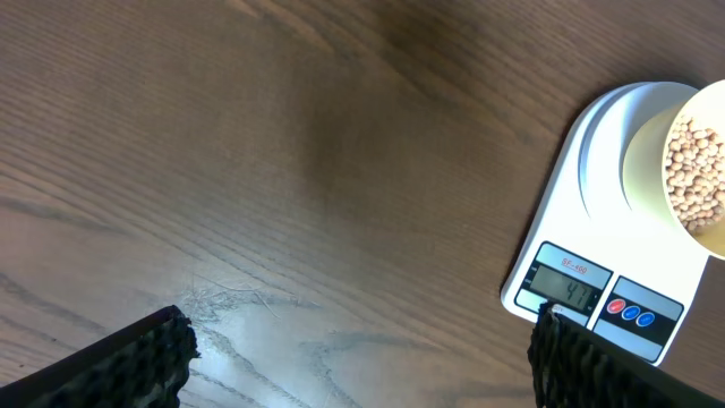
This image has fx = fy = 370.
Looking at the image, is the white scale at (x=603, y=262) situated on the gripper's left or right?
right
If we only count the gripper's forward direction, how far is the white scale from the fingertips? (in millimetres) Digits only.
167
What's the remaining forward stroke to the bowl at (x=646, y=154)? (in millimetres) Digits only.
162
Should the TCP slide left or right to align with the display?
right
teleop check: sideways distance from claw to the bowl? (in millimetres)
right by 187
